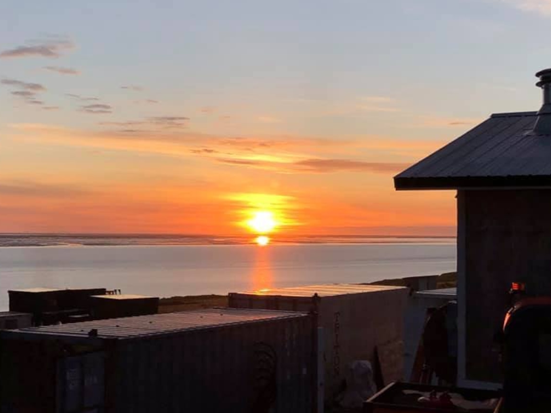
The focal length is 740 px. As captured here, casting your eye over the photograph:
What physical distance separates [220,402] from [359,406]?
722cm

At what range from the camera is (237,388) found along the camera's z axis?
17.0m

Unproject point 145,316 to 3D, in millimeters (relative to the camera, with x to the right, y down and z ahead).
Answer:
(-3237, 2745, 18368)

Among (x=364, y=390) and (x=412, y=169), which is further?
(x=364, y=390)

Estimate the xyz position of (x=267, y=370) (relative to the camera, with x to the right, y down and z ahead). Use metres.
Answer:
(-0.19, 3.87, 17.44)

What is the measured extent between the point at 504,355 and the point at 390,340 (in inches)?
758

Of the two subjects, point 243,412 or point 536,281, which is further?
point 243,412

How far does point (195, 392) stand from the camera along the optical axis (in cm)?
1561

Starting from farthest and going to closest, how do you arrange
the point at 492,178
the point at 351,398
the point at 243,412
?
1. the point at 351,398
2. the point at 243,412
3. the point at 492,178

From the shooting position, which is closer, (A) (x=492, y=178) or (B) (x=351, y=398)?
(A) (x=492, y=178)

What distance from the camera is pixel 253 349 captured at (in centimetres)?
1747

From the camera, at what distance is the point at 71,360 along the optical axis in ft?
42.9

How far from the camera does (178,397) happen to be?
15.2 m

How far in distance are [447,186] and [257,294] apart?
11.2 m

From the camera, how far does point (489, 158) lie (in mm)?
13618

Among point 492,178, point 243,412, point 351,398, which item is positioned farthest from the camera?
point 351,398

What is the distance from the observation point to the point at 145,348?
47.4 feet

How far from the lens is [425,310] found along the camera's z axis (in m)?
21.5

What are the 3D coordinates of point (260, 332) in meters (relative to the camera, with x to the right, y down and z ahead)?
(-0.37, 3.01, 17.69)

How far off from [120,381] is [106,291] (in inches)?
875

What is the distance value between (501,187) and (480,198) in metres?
0.76

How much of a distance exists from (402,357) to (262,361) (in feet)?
35.3

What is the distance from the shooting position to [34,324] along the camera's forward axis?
95.2ft
